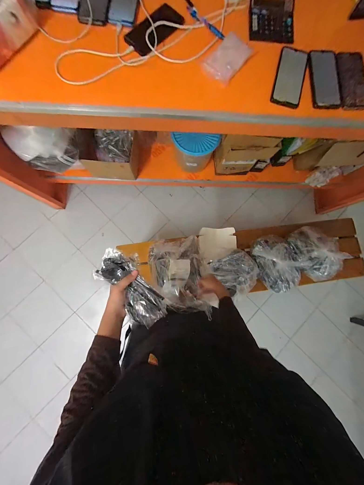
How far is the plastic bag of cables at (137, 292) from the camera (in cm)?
41.1
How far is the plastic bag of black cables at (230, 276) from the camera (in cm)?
77.5
